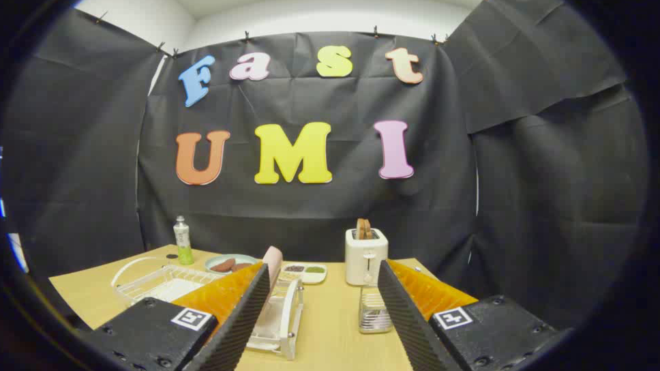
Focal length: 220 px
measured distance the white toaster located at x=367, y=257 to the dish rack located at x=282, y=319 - 35.8 cm
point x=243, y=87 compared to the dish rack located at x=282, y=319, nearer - the dish rack located at x=282, y=319
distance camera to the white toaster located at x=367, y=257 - 58.9 cm
